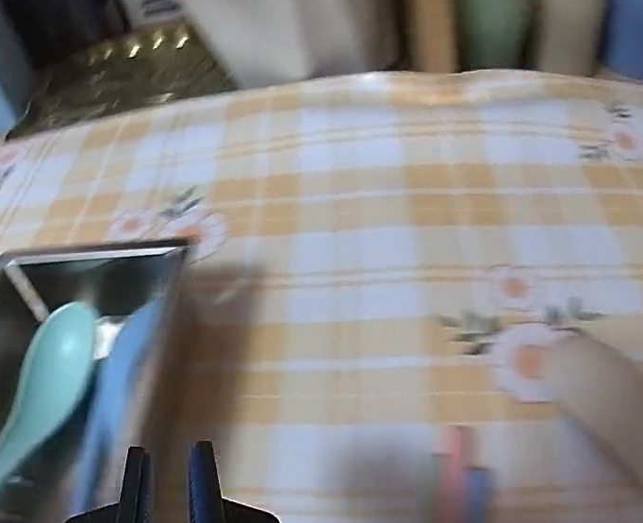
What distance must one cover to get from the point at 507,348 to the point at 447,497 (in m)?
0.067

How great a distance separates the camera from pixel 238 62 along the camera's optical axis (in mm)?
383

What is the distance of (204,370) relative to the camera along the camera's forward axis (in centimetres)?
23.1

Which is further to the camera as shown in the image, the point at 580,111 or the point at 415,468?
the point at 580,111

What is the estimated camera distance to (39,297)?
0.247 metres

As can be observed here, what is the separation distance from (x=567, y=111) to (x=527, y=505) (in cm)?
24.0

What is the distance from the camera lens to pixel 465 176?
30.1cm

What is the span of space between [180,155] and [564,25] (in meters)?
0.288

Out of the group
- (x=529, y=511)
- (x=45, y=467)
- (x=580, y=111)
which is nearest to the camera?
(x=529, y=511)

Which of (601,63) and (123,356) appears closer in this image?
(123,356)

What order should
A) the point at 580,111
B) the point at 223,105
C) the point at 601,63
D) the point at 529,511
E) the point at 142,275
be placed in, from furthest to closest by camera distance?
the point at 601,63 → the point at 223,105 → the point at 580,111 → the point at 142,275 → the point at 529,511

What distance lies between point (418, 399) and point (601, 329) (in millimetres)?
89

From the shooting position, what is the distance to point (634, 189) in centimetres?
28.7

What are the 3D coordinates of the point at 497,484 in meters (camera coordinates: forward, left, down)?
(0.185, -0.064, 0.073)

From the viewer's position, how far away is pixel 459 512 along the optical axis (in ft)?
0.588

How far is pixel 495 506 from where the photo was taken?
180mm

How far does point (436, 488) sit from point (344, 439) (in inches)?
1.51

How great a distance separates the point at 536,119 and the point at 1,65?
437mm

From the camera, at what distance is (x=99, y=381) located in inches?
8.35

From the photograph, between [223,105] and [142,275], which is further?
[223,105]

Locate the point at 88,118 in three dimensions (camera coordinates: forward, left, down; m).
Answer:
(0.458, 0.192, -0.126)

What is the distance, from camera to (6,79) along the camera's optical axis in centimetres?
45.5

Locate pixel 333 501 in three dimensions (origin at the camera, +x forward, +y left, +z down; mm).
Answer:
(187, -7, 80)
